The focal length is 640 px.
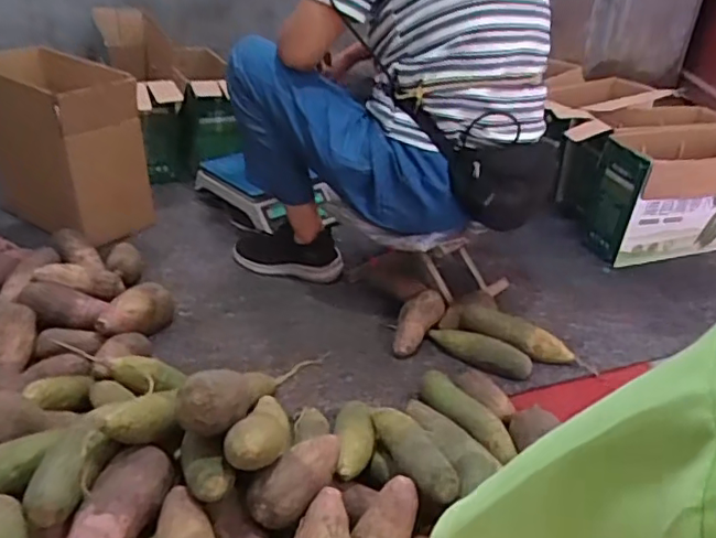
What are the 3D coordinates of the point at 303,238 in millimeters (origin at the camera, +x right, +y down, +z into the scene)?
(-114, -63, 1348)

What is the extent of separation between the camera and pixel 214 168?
1.598 metres

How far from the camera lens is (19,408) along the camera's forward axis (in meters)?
0.781

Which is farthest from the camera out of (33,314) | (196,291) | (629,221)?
(629,221)

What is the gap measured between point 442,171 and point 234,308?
49.8 centimetres

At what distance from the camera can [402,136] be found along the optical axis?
1072 millimetres

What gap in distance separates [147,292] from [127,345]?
12.5 centimetres

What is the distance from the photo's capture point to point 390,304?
50.66 inches

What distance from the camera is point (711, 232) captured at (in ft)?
5.094

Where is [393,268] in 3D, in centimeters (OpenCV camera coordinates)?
(7.9, -0.1, 139.4)

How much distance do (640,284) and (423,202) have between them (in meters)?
0.651

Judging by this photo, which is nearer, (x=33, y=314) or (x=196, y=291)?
(x=33, y=314)

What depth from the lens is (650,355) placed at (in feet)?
3.982

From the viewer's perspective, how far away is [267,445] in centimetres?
67.9

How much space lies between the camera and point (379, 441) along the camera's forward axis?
929 millimetres

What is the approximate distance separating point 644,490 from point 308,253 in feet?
4.043

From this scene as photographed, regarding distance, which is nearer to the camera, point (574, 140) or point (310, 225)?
point (310, 225)

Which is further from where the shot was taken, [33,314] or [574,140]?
[574,140]

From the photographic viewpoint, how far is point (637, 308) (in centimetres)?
135.5

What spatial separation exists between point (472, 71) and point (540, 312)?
1.752 ft

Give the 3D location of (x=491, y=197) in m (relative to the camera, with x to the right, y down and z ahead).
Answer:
(0.223, -0.118, 1.060)

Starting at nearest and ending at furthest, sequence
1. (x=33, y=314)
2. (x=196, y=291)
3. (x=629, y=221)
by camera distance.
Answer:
(x=33, y=314), (x=196, y=291), (x=629, y=221)

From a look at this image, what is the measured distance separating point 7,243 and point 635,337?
4.329 ft
